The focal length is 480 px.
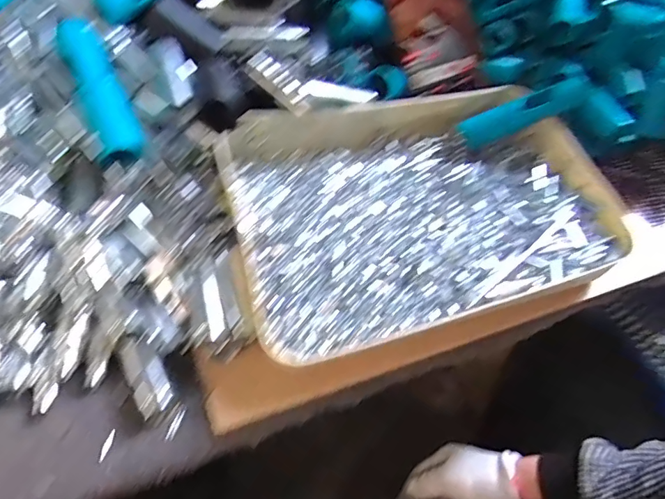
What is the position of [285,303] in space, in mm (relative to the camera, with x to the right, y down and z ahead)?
(-34, 39, 350)

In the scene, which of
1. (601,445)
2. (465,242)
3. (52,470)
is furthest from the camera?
(601,445)

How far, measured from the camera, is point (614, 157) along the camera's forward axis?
0.495 meters

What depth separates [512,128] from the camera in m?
0.485

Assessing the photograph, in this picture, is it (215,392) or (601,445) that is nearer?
(215,392)

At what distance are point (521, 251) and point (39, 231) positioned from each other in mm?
373

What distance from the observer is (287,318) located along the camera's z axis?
1.131 ft

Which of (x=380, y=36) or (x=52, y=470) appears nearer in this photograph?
(x=52, y=470)

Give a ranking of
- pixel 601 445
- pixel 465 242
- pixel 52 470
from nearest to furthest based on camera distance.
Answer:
1. pixel 52 470
2. pixel 465 242
3. pixel 601 445

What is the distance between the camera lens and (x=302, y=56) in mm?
438

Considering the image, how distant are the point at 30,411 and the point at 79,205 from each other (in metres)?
0.156

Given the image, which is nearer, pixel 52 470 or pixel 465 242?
pixel 52 470

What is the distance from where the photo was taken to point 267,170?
434 millimetres

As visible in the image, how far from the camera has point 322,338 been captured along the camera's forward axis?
0.338 m

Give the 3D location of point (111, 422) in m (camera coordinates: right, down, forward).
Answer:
(-0.156, 0.122, 0.340)

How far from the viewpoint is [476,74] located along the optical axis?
0.481 metres

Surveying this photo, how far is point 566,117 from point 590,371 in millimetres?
368

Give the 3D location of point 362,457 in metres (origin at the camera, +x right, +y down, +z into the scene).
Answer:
(0.048, 0.332, 0.770)

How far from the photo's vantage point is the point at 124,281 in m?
0.353

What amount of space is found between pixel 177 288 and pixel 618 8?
47.6 cm

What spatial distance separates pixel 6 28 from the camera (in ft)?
1.266

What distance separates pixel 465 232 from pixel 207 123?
23.1 centimetres

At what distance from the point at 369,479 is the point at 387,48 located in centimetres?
63.9
